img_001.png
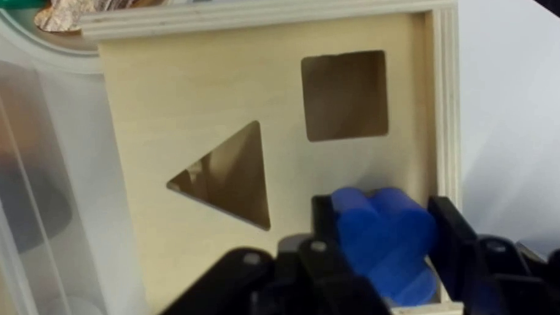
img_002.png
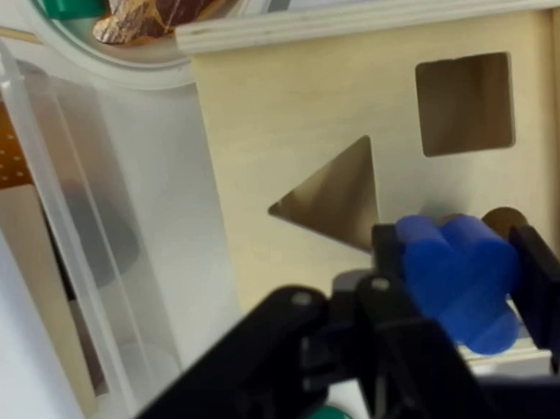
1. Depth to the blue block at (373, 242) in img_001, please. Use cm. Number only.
15.7
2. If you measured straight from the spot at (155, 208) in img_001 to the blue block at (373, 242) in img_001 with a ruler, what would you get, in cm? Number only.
9.1
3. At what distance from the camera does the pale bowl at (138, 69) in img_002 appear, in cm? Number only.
31.4
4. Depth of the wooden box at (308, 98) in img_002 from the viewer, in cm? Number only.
18.8
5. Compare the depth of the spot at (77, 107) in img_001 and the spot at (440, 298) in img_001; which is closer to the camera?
spot at (440, 298) in img_001
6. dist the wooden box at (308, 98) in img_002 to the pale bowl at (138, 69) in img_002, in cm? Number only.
15.9
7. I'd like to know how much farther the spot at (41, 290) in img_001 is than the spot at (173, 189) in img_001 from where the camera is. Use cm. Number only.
6.6
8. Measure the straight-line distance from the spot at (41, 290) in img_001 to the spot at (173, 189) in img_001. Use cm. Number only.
12.7
